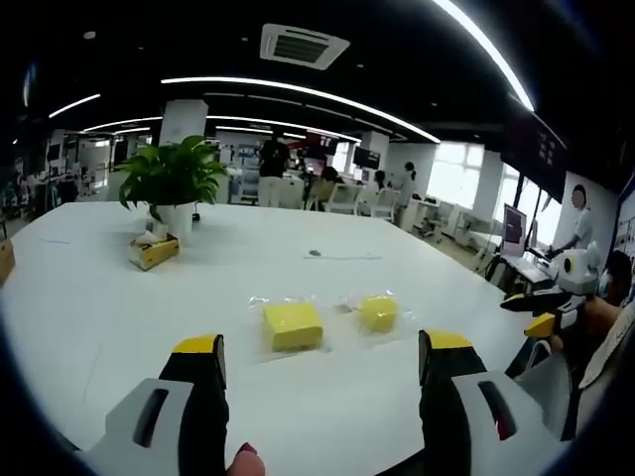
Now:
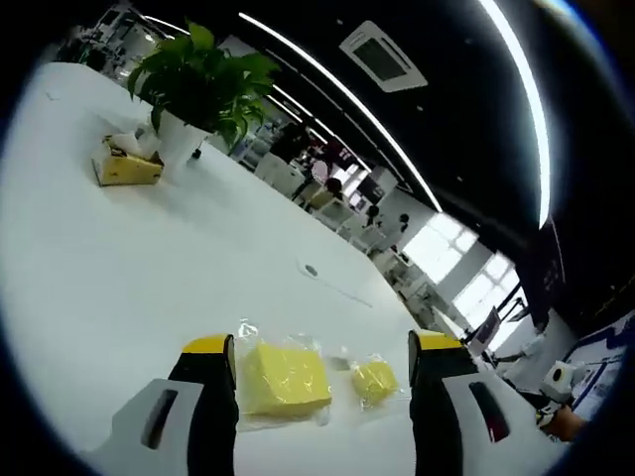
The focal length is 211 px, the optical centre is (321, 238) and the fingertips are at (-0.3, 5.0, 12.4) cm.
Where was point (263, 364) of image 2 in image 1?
[267, 315]
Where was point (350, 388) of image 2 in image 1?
[353, 323]
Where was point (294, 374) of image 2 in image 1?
[290, 316]
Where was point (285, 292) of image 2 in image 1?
[291, 275]
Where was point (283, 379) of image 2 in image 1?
[281, 320]
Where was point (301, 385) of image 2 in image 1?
[294, 321]
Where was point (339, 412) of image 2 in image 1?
[344, 340]
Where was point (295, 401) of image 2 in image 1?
[288, 329]
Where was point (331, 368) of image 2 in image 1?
[334, 313]
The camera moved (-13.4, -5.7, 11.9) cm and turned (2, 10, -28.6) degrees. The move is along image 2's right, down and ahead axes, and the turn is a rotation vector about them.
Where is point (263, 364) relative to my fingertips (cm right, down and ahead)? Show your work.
In image 1: (267, 315)
Lens distortion: too large to triangulate
Depth by eye ≈ 17.0 cm
Right of the camera ≈ -5.5 cm
Down from the camera ≈ 12.1 cm
Offset = (right, down, depth) - fingertips = (-5.5, 12.1, 17.0) - (-0.3, 5.0, 12.4) = (-5.2, 7.1, 4.6) cm
Between the fingers? no
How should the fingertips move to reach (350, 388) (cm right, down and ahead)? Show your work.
In image 1: (353, 323)
Lens distortion: too large to triangulate
Depth by eye ≈ 26.8 cm
Right of the camera ≈ 4.6 cm
Down from the camera ≈ 23.6 cm
Offset = (right, down, depth) - fingertips = (4.6, 23.6, 26.8) - (-0.3, 5.0, 12.4) = (4.9, 18.6, 14.4) cm
Between the fingers? no
